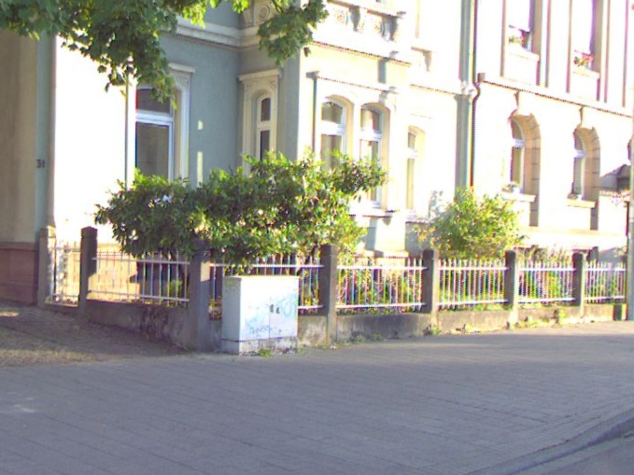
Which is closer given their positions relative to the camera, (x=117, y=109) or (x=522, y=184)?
(x=117, y=109)

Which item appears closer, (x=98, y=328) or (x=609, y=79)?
(x=98, y=328)

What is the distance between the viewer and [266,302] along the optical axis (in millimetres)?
12083

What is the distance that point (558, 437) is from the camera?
8.42 m

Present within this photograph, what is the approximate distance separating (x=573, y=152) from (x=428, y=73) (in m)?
7.37

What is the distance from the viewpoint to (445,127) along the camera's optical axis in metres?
22.9

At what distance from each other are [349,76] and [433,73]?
503 centimetres

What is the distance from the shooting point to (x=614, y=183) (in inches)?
1175

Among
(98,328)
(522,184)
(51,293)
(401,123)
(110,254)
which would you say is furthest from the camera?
(522,184)

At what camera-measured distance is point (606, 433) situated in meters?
8.90

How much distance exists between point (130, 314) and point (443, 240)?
8.18 m

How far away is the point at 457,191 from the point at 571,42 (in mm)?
6927

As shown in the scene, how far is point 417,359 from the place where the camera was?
39.9 ft

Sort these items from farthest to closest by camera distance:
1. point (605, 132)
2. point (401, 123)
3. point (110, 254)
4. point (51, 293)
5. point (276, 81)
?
point (605, 132)
point (401, 123)
point (276, 81)
point (110, 254)
point (51, 293)

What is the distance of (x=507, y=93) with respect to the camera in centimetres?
2508

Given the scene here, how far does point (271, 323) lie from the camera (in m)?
12.2

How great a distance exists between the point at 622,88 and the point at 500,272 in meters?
13.4

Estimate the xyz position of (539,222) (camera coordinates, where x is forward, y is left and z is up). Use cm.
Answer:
(2637, -555, 34)

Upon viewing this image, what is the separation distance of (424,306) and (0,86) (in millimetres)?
7747

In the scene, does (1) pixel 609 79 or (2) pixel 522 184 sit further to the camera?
(1) pixel 609 79

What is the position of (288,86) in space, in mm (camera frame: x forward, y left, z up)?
(16883, 565, 2571)

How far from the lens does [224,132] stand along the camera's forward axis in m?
17.2

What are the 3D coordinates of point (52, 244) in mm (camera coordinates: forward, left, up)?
(13756, 4006, -85)
